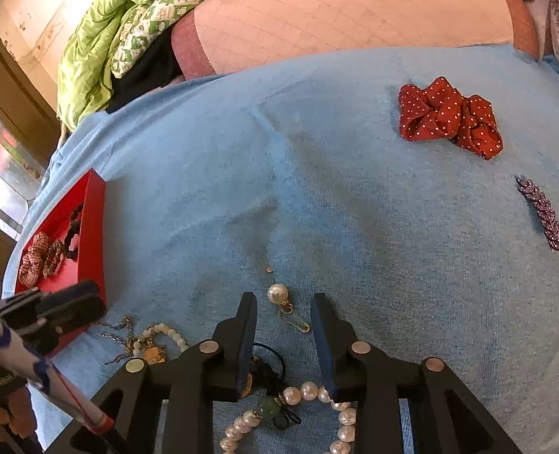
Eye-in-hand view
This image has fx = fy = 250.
Operator: Please tell me the depth of the pearl drop earring at (279, 294) as seen from the camera. Reply in plain English.
Robot: The distance from the camera to the pearl drop earring at (279, 294) comes out to 13.4 cm.
Operator: What is the distance between the camera and pixel (177, 186)? Reply in plain English.
Robot: The distance from the camera to pixel (177, 186) is 23.2 cm.
Operator: Please give distance of pixel (316, 190) from the red polka-dot scrunchie at (450, 117). Reply in plain English.
Robot: Measured in 3D, the distance from pixel (316, 190) to the red polka-dot scrunchie at (450, 117) is 11.5 cm.
Operator: nearer the camera? the red polka-dot scrunchie at (450, 117) or pixel (116, 127)
Reply in plain English.
Robot: Comparing the red polka-dot scrunchie at (450, 117) and pixel (116, 127), the smaller distance from the camera belongs to the red polka-dot scrunchie at (450, 117).
Operator: Along the viewing direction, how far away is pixel (302, 196)? Reply in plain English.
Robot: The depth of pixel (302, 196) is 17.2 cm.
Operator: What is the depth value of pixel (346, 132)? Reply in plain English.
Robot: From the lens, pixel (346, 132) is about 19.5 cm away.
Operator: How much more distant than pixel (233, 360) is pixel (295, 278)? Reply in plain English.
Robot: The extra depth of pixel (295, 278) over pixel (233, 360) is 7.1 cm.
